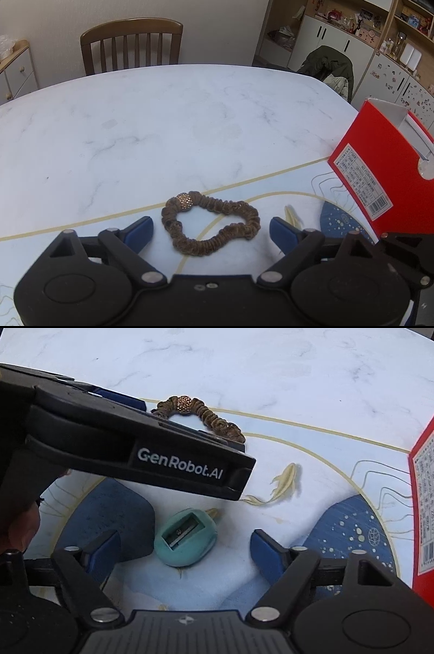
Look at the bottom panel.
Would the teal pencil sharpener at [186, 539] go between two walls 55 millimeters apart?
Yep.
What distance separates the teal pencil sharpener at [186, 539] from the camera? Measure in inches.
6.0 inches.
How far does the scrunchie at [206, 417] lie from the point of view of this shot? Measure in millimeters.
217 millimeters.
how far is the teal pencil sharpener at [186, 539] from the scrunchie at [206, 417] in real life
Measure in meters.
0.105 meters.
